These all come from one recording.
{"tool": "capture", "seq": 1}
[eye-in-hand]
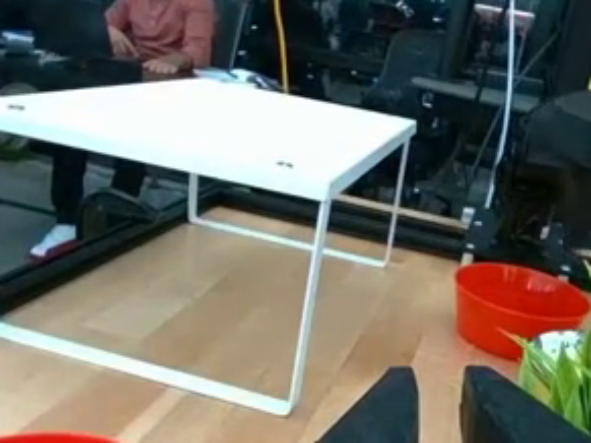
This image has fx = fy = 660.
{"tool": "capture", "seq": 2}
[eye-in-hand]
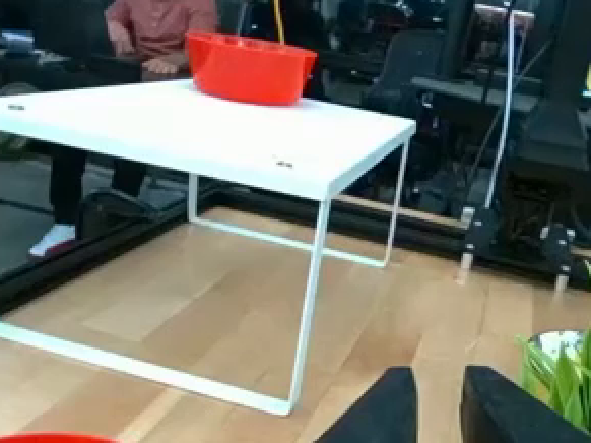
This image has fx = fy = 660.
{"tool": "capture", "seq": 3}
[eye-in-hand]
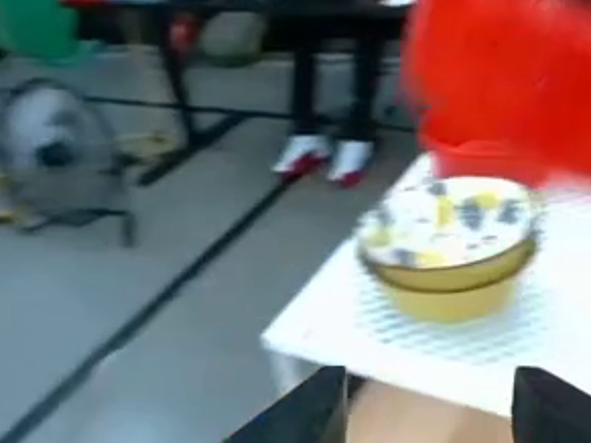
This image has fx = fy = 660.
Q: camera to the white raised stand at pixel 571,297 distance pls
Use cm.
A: 43.6
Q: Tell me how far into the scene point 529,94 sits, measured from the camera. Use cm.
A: 18.2
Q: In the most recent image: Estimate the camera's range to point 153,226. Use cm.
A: 282.7
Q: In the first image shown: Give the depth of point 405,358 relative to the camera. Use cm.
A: 51.0
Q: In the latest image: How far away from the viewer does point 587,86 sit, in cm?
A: 17.8
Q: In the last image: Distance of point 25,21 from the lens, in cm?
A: 478.8
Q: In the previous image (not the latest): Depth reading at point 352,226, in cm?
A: 79.0
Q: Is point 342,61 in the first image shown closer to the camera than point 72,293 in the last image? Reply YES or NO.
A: NO
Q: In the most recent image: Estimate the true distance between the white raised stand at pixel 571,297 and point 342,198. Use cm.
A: 232.3
